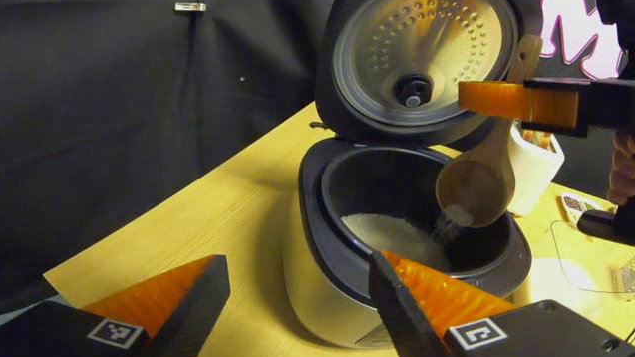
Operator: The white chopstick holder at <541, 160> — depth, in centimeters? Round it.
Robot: 47 centimeters
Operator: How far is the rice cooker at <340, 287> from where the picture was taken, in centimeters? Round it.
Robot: 21 centimeters
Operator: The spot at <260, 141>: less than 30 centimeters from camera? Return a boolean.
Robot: False
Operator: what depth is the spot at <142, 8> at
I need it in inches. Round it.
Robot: 23 inches
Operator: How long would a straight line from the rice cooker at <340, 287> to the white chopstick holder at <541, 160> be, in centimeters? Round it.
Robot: 48 centimeters
